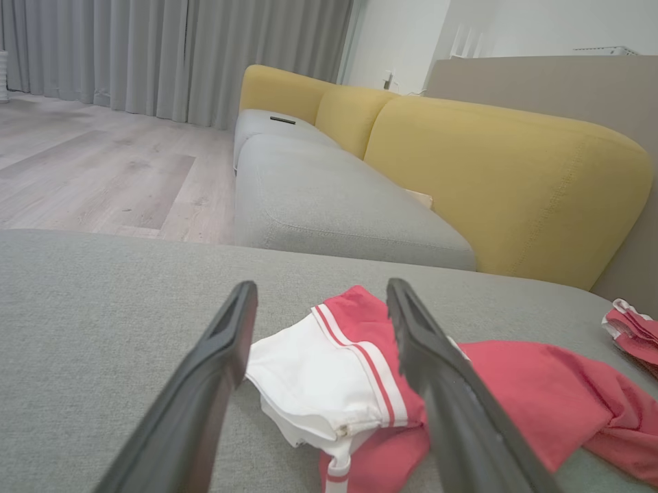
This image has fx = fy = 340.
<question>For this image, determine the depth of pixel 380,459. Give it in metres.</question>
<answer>0.196 metres</answer>
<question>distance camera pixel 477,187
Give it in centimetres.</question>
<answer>94.0 centimetres</answer>
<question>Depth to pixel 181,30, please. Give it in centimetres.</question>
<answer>310.7 centimetres</answer>
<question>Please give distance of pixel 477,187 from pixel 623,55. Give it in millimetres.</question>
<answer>541 millimetres</answer>
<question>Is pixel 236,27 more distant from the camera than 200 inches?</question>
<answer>no</answer>
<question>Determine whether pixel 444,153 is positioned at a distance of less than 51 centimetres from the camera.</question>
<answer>no</answer>
